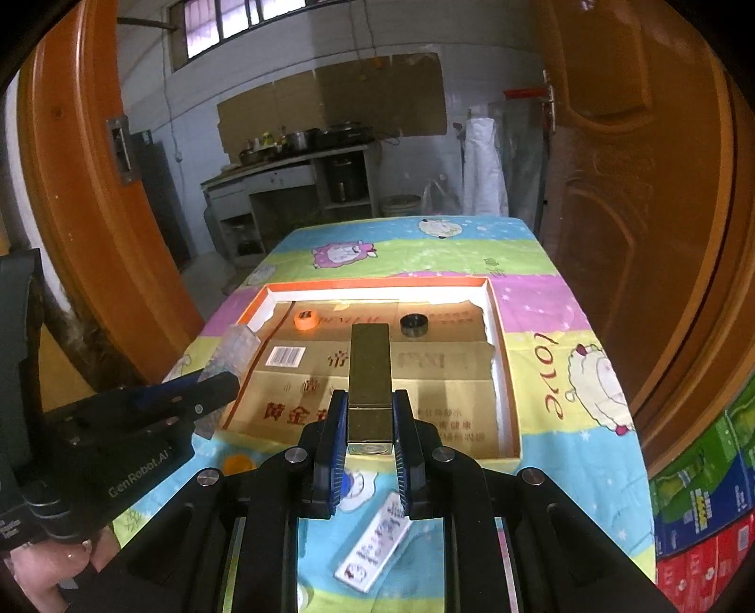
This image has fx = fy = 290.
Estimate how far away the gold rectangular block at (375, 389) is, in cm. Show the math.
Actual size ~ 1.9 cm
Edge pixels: (348, 389), (392, 389)
Size in the image = 392 - 348 = 44 px
Distance = focal length * actual size / size in the image = 290 * 1.9 / 44 = 12.5 cm
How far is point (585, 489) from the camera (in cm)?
15.3
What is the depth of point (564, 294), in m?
0.34
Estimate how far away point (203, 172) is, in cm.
207.6
